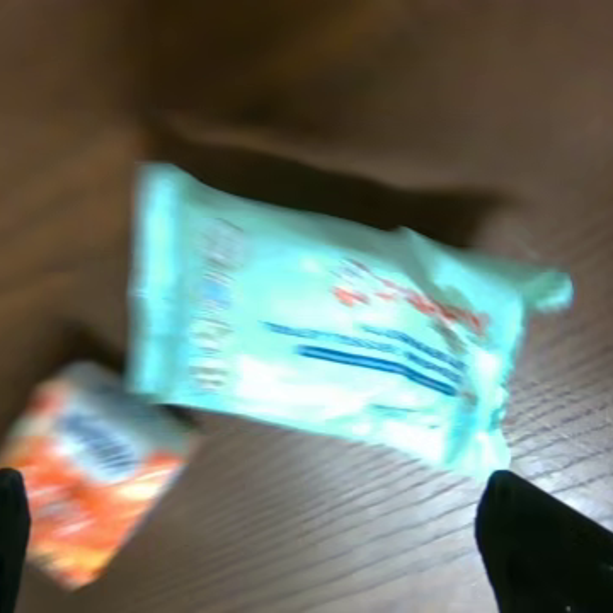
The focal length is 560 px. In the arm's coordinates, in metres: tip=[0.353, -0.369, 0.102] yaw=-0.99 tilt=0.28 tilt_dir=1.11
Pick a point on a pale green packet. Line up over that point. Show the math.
Pale green packet: at (329, 326)
Where the gripper would land: (280, 364)
Gap right in the image ≈ 0.014 m
Gap up in the image ≈ 0.014 m
Image right, in the arm's axes = (cos(yaw), sin(yaw)) = (cos(-0.99), sin(-0.99)) = (0.549, -0.836)
Image up, in the arm's axes = (-sin(yaw), cos(yaw)) = (0.836, 0.549)
Move = gap right × image right + gap up × image up = 0.014 × (0.549, -0.836) + 0.014 × (0.836, 0.549) = (0.019, -0.004) m
Target = tip + move = (0.353, -0.369) + (0.019, -0.004) = (0.372, -0.373) m
Distance to move = √(0.019² + (-0.004)²) = 0.019 m
Lined up to begin with (within 0.02 m)? 0.019 < 0.02, so yes
